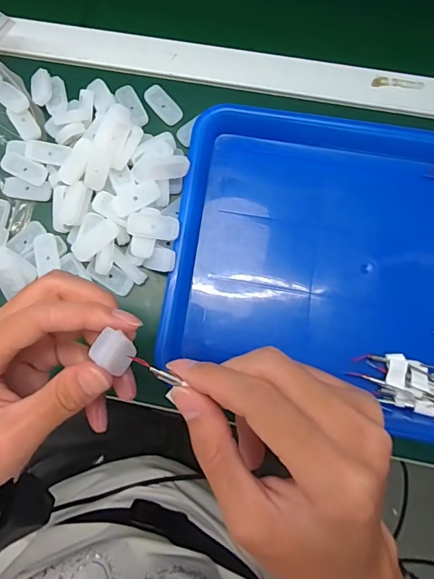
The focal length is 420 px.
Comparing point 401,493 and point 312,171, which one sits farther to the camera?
point 401,493

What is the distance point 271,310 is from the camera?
1.239ft

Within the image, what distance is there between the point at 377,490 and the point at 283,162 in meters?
0.269

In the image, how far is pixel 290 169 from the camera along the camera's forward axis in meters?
0.385

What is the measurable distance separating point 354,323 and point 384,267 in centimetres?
5.5

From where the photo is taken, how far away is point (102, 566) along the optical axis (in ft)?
1.222

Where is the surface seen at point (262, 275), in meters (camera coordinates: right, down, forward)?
(0.036, -0.018, 0.377)

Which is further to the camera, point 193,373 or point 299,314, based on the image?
point 299,314

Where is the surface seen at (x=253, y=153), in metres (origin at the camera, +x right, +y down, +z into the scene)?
(0.032, -0.129, 0.380)

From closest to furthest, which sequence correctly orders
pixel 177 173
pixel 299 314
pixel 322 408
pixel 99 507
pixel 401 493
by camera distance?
pixel 322 408 → pixel 177 173 → pixel 299 314 → pixel 99 507 → pixel 401 493

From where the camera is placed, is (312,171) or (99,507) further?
(99,507)

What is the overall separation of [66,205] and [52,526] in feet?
1.035

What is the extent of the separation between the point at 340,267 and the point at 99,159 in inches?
8.88

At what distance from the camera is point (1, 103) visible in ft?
1.141

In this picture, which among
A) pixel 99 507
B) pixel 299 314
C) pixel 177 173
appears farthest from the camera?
pixel 99 507

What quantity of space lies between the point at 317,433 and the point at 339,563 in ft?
0.196

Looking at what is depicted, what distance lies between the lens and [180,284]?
13.87 inches

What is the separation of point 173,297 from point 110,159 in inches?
5.03

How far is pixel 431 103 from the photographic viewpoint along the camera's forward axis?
0.396 meters

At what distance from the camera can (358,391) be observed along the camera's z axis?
0.247m

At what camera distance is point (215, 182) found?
1.222ft

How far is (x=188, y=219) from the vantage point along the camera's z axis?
35.0 cm

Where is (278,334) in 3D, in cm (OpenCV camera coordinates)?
(4.8, 3.1, 37.7)
